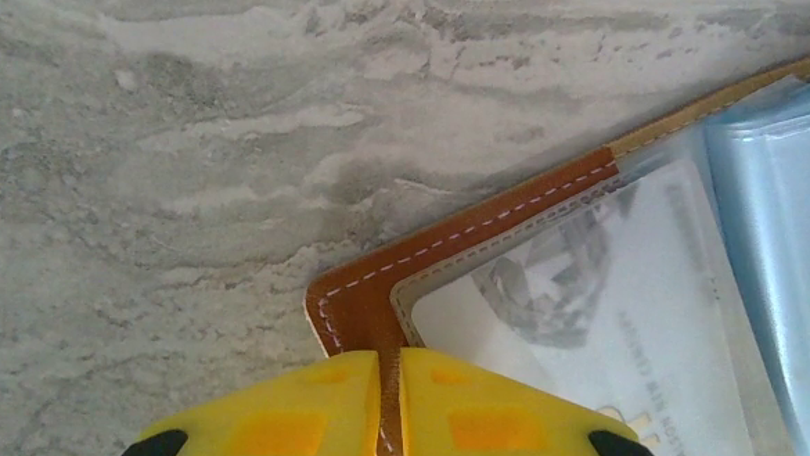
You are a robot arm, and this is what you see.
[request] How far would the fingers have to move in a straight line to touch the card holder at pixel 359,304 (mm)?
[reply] around 15 mm
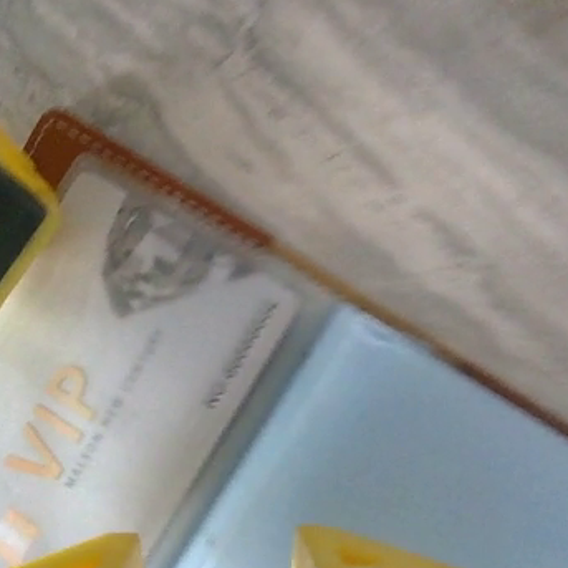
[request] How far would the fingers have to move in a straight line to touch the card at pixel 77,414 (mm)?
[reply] around 60 mm
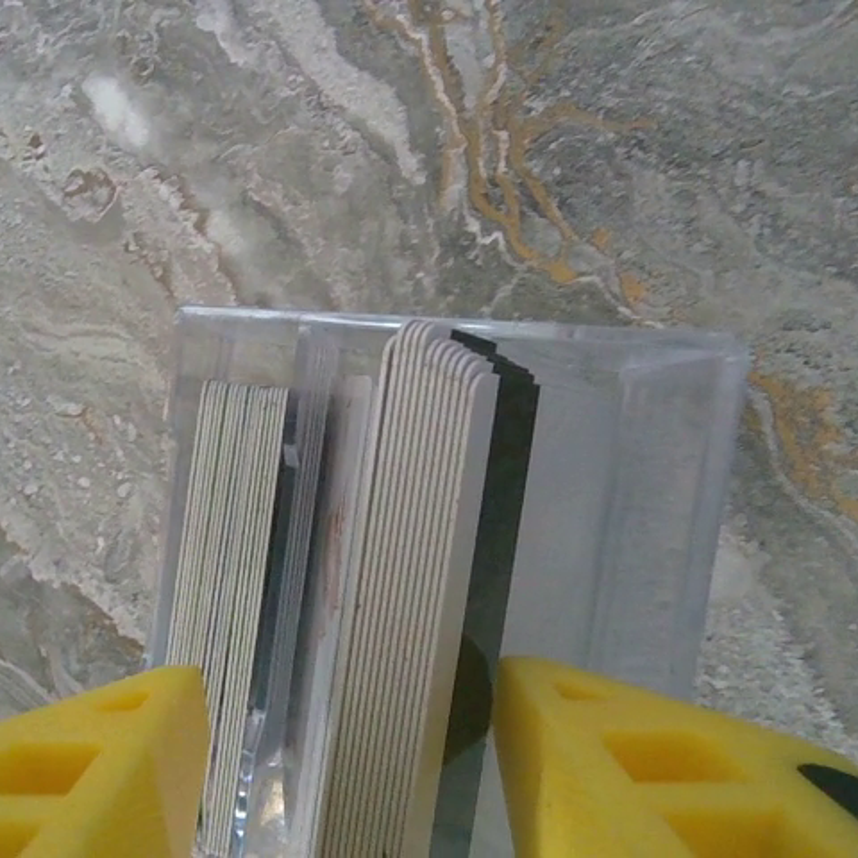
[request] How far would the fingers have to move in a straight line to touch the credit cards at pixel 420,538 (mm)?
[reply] around 25 mm
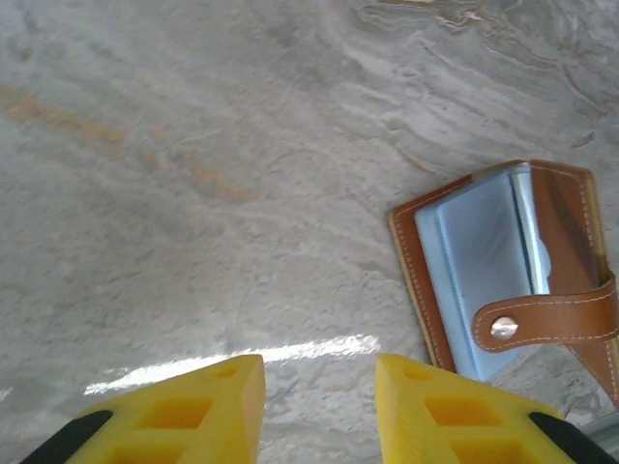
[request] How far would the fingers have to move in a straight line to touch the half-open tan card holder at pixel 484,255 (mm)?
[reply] around 137 mm
